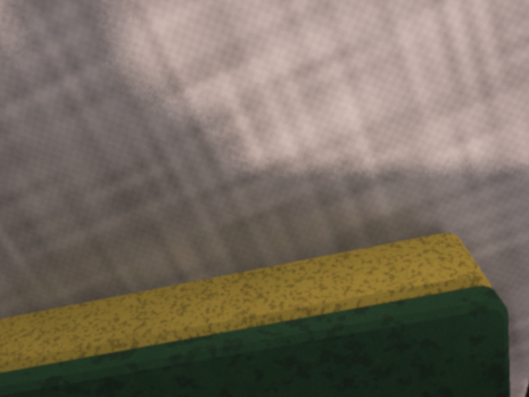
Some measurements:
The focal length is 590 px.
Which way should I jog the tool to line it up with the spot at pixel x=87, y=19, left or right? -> left
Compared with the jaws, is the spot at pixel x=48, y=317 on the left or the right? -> left
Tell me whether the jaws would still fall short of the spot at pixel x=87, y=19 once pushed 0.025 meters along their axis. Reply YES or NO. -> NO
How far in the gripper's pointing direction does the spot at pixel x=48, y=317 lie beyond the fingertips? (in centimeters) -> 0.7
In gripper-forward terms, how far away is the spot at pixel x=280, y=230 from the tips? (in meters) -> 0.011
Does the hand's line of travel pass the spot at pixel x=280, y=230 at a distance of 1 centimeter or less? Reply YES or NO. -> NO
